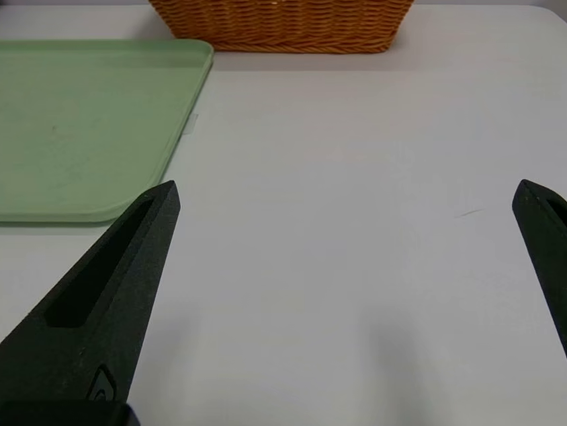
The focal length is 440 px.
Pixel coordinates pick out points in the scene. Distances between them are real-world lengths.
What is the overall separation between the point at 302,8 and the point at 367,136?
6.48 inches

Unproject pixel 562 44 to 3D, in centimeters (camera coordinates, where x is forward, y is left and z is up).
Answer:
(44.5, -29.7, 17.9)

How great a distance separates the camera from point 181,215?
268 mm

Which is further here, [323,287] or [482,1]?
[482,1]

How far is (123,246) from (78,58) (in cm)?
41.8

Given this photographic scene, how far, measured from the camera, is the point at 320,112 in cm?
35.3

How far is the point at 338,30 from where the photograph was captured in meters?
0.424

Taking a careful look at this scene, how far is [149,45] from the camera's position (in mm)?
447

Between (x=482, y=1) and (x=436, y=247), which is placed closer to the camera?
(x=436, y=247)

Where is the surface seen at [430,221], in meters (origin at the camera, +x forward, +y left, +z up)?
(0.256, -0.088, -0.005)

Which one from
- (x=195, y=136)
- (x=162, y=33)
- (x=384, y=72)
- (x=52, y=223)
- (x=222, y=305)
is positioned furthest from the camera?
(x=162, y=33)

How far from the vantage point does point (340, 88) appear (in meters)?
0.382

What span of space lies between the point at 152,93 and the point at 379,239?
24.4 cm

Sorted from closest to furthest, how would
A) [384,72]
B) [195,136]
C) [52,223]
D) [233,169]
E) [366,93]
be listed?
[52,223], [233,169], [195,136], [366,93], [384,72]

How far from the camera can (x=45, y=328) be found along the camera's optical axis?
7.3 cm

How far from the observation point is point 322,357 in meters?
0.195

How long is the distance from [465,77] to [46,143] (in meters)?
0.356

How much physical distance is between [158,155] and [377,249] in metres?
0.171

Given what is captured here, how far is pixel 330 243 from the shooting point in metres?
0.246

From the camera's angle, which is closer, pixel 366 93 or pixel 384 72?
pixel 366 93

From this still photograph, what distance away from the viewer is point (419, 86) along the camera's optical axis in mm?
382

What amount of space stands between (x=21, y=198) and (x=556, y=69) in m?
0.462

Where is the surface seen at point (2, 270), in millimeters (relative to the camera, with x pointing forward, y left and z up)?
(243, 152, -31)
